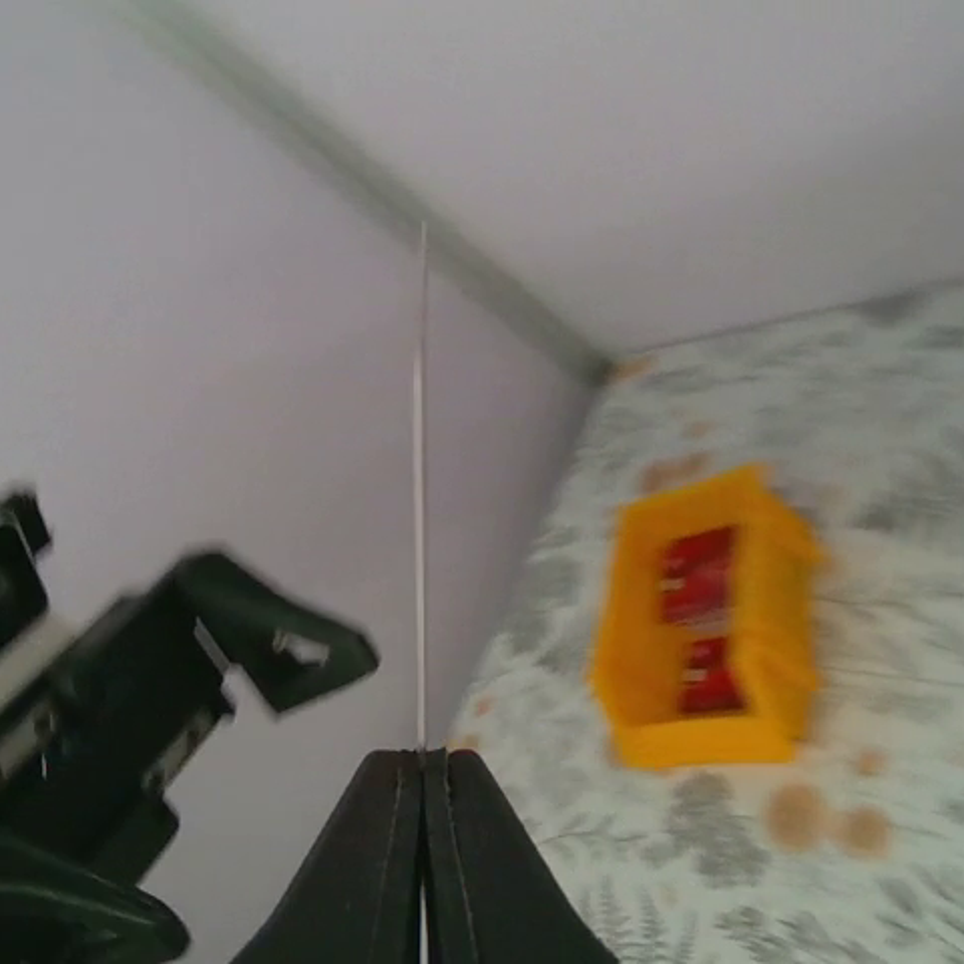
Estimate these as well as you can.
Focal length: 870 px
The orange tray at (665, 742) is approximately 13 cm in width.
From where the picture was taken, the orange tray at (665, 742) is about 55 cm away.
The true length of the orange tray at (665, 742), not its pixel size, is 19 cm.
